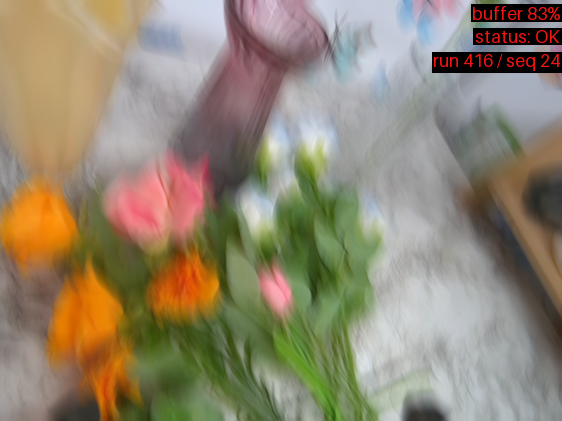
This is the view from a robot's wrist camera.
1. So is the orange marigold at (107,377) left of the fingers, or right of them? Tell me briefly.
It's left for the orange marigold at (107,377).
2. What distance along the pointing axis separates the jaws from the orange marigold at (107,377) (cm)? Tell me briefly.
11.3 cm ahead.
